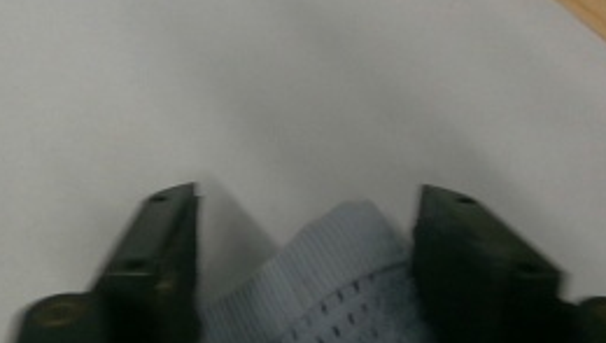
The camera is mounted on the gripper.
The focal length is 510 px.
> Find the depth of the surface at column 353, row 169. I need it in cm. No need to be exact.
12 cm.
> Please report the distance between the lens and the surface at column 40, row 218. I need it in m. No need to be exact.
0.11 m.
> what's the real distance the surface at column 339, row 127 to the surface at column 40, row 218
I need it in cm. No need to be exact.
7 cm.
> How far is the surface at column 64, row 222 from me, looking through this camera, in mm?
106 mm.
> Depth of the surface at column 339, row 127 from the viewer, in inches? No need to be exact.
5 in.
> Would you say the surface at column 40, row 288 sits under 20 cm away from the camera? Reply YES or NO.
YES.
